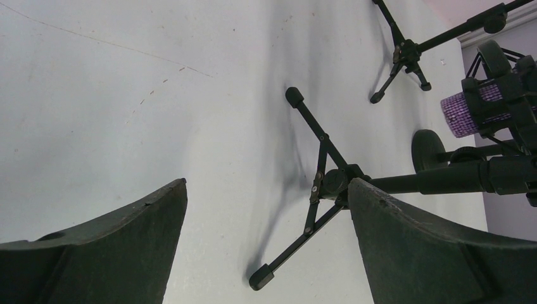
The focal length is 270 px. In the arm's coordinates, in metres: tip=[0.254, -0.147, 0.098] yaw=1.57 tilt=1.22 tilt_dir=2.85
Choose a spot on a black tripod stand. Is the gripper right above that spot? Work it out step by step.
Black tripod stand: pixel (491, 20)
Where the gripper would land: (199, 198)
Gap right in the picture ≈ 0.317 m
Gap up in the picture ≈ 0.228 m
Picture right, in the arm's axes = (cos(yaw), sin(yaw)) = (cos(1.57), sin(1.57)) = (0.001, 1.000)
Picture up, in the arm's axes = (-sin(yaw), cos(yaw)) = (-1.000, 0.001)
Move = gap right × picture right + gap up × picture up = 0.317 × (0.001, 1.000) + 0.228 × (-1.000, 0.001) = (-0.228, 0.317) m
New position = tip + move = (0.254, -0.147) + (-0.228, 0.317) = (0.026, 0.170) m
Distance to move = √((-0.228)² + 0.317²) = 0.390 m
Lined up (within 0.02 m)? 0.390 ≥ 0.02, so no
